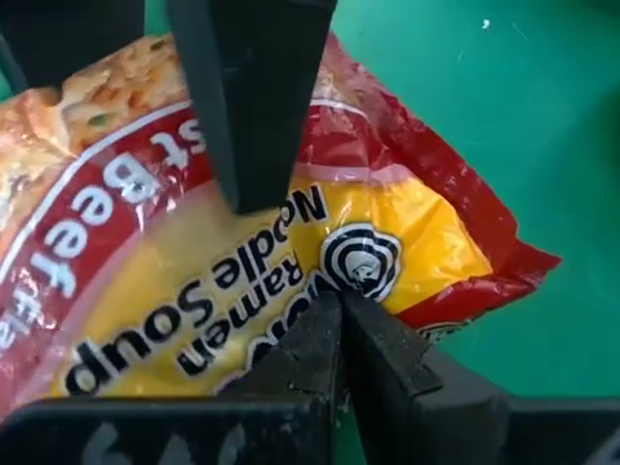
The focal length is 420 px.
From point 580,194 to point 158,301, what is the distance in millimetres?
135

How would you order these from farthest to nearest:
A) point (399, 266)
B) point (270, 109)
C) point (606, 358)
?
point (606, 358) > point (399, 266) > point (270, 109)

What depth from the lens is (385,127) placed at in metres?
0.104

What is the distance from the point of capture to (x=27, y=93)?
0.081 m

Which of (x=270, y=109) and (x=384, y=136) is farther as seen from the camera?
(x=384, y=136)

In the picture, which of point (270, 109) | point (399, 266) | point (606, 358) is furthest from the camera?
point (606, 358)

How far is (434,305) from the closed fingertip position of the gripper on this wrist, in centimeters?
2.4

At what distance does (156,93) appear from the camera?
0.079 meters

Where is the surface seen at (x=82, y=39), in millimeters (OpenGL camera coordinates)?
(-58, 49, -106)

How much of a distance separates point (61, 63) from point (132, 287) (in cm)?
6.4

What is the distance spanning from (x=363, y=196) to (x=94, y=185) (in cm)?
5.5

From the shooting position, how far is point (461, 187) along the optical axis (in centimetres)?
10.8

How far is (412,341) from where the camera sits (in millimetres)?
75

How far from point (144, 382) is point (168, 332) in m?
0.011

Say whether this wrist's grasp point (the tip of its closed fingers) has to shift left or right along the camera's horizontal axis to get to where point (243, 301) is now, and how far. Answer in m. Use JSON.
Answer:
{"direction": "left", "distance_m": 0.022}

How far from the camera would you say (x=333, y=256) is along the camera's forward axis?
3.71 inches

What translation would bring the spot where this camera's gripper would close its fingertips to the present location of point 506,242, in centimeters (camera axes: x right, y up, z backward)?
(4.4, 1.8, -0.2)

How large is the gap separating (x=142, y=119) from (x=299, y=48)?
34mm

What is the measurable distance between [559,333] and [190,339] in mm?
106

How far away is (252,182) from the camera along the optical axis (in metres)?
0.074

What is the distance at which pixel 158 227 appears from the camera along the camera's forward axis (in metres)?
0.077

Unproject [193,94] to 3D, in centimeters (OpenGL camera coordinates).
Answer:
(-2.0, 2.3, -7.1)

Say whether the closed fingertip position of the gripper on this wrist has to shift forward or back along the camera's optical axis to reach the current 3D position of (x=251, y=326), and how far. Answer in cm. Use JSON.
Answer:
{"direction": "back", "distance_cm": 2.0}

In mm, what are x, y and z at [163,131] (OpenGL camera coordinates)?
(-27, 19, -77)

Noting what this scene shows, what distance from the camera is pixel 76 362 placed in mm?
76

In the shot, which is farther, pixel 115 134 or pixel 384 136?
pixel 384 136

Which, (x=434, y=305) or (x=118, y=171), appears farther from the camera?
(x=434, y=305)
